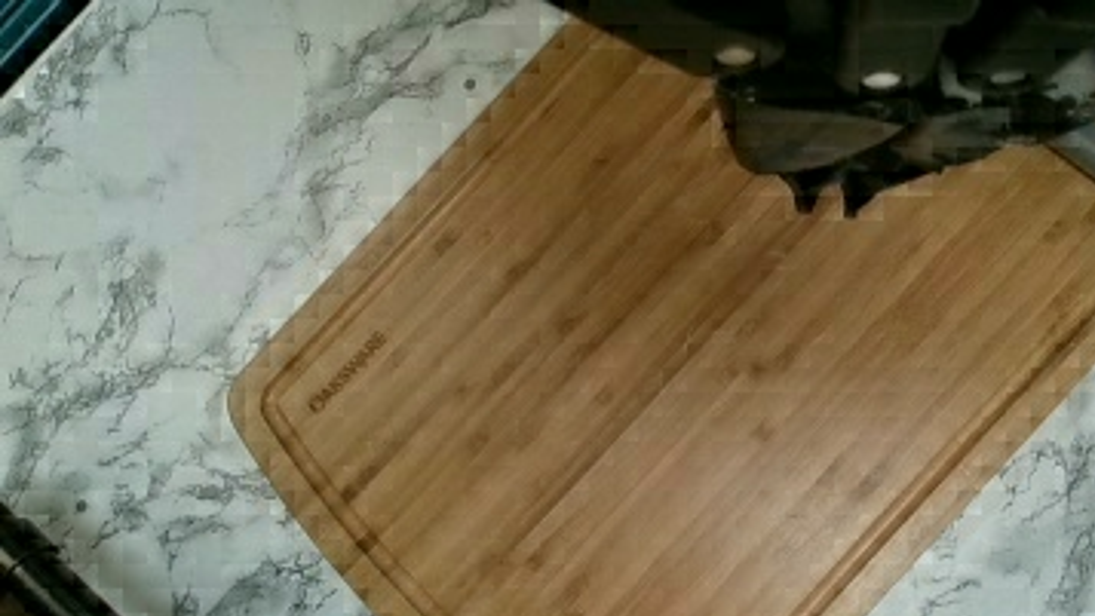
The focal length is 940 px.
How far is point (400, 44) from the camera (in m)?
0.484
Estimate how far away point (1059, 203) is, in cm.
43.4
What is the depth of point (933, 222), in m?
0.439
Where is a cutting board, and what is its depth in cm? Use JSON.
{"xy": [691, 399], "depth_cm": 44.1}
